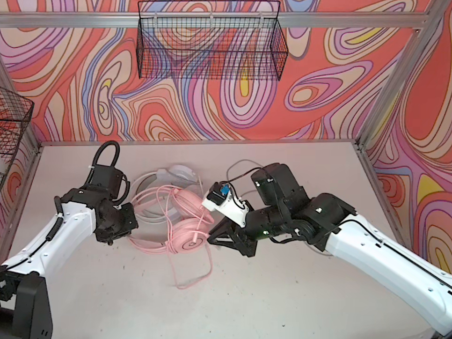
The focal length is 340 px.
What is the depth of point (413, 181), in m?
1.019
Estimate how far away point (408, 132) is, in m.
1.047
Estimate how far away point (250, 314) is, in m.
0.849
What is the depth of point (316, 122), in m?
1.243
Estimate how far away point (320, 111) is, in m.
1.199
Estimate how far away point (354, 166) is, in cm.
119.4
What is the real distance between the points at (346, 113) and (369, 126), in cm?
10.1
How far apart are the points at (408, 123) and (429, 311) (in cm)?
79.0
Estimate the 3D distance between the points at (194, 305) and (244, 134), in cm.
66.2
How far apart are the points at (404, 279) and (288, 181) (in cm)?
21.7
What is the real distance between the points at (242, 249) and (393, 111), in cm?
81.9
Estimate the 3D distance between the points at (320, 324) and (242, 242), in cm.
40.1
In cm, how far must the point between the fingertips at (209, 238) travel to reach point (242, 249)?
9.0
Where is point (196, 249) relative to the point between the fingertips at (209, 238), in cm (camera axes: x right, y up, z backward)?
-2.5, -4.6, -9.6
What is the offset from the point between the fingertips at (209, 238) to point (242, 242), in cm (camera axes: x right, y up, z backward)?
5.3, 0.9, 9.7
